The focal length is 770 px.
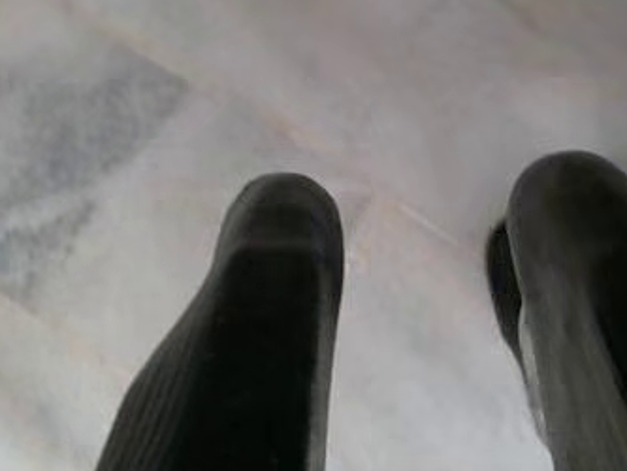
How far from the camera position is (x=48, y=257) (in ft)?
2.25

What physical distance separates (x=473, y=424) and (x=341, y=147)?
0.836ft

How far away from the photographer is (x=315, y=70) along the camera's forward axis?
0.63m

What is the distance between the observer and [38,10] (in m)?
0.66

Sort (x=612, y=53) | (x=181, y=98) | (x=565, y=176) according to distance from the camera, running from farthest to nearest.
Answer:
(x=181, y=98) → (x=612, y=53) → (x=565, y=176)

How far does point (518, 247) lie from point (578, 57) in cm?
54.7

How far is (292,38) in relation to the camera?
2.057 ft

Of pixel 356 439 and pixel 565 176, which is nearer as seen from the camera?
pixel 565 176

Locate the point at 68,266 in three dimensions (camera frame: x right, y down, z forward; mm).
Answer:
(-212, 26, 682)

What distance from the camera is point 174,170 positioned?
0.66 m

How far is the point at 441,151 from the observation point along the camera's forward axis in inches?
24.24

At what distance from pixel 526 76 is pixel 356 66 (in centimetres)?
14.0

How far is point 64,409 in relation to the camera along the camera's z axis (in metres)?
0.70

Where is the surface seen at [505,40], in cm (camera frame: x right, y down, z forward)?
(15.6, -15.9, 59.8)

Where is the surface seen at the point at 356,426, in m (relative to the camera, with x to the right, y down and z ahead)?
(0.037, 0.160, 0.652)

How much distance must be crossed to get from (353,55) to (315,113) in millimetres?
58

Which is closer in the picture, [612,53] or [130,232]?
[612,53]

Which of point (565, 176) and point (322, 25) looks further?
point (322, 25)

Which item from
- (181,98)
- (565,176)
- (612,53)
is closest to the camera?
(565,176)

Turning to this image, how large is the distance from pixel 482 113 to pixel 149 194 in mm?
291

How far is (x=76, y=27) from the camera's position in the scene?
658 mm

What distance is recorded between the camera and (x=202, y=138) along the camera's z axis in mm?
649

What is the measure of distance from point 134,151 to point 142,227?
2.56 inches
